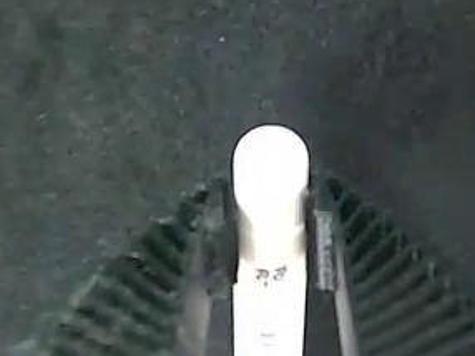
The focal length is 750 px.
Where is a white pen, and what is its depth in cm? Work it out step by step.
Pixel: (269, 262)
Opposite edges: (233, 316), (304, 316)
Size in pixels = 304 - 233 = 71 px
Actual size: about 1.3 cm
Depth = focal length * actual size / size in pixels = 750 * 1.3 / 71 = 13.7 cm
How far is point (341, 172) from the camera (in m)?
0.144
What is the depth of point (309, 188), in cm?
12.8
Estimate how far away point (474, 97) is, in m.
0.140
